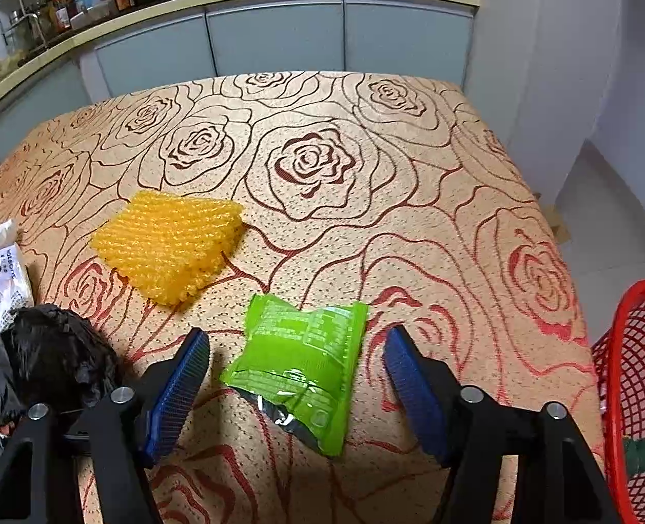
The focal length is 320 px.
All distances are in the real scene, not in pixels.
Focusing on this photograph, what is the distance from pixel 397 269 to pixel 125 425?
0.134 meters

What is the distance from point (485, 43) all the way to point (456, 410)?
0.937m

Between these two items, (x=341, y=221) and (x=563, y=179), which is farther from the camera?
(x=563, y=179)

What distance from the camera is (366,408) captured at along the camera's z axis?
0.116m

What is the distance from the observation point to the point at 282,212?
18.0 cm

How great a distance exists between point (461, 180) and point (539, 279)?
0.283 feet

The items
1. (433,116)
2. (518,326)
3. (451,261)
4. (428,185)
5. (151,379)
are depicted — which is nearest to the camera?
(151,379)

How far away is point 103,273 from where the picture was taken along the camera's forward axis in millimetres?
154

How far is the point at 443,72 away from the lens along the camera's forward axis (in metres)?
0.769

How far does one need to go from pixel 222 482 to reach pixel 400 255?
13.4cm

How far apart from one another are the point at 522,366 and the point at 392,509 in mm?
85

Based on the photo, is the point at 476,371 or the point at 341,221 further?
the point at 341,221

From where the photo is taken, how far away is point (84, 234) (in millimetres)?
174

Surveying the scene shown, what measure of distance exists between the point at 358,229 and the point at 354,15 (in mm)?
778

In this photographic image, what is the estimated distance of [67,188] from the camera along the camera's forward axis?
0.209 m

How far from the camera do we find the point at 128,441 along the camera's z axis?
0.181ft

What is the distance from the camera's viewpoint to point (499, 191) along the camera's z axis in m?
0.192

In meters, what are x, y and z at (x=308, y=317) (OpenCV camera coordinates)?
(-0.005, 0.021, 0.117)

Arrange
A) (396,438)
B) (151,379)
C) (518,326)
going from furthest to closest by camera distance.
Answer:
(518,326) > (396,438) > (151,379)

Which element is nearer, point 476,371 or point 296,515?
point 296,515

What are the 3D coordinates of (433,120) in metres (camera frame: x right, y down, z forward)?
(0.101, -0.124, 0.249)

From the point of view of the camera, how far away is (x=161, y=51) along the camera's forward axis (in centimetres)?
64.9

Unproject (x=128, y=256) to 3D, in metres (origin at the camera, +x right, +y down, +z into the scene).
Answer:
(-0.098, -0.002, 0.138)
